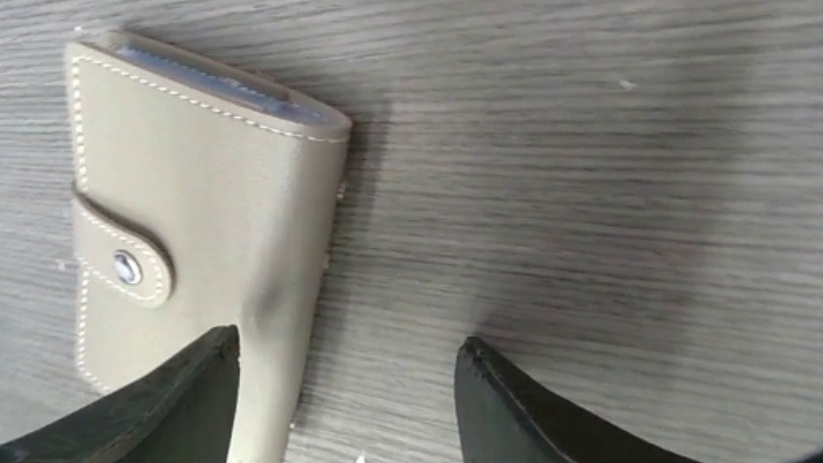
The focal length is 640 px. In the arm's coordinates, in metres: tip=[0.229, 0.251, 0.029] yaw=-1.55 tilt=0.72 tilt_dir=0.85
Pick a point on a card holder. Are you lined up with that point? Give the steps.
Card holder: pixel (211, 165)
Where the gripper would land, going straight down: (378, 326)
Offset right in the image ≈ -0.031 m
Offset up in the image ≈ 0.042 m
Image right, in the arm's axes = (cos(yaw), sin(yaw)) = (cos(-1.55), sin(-1.55)) = (0.021, -1.000)
Image up, in the arm's axes = (-sin(yaw), cos(yaw)) = (1.000, 0.021)
Move = offset right × image right + offset up × image up = -0.031 × (0.021, -1.000) + 0.042 × (1.000, 0.021) = (0.041, 0.032) m
Target = tip + move = (0.229, 0.251) + (0.041, 0.032) = (0.270, 0.283) m
Length of the move = √(0.041² + 0.032²) = 0.052 m
Lined up (within 0.02 m)? 0.052 ≥ 0.02, so no
